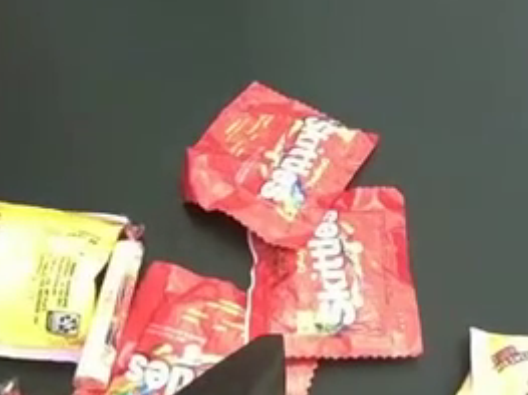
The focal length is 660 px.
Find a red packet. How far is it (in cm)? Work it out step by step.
Location: (280, 157)
Edge pixels: (209, 130), (337, 197)
Size in pixels = √((337 − 209)² + (197 − 130)²) = 144 px
True size ≈ 7.0 cm
Depth = focal length × true size / size in pixels = 660 × 7.0 / 144 = 32.1 cm
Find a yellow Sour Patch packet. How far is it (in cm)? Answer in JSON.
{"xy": [502, 355], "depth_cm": 26.7}
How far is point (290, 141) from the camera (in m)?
0.309
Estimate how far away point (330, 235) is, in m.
0.284
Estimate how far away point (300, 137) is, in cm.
31.0
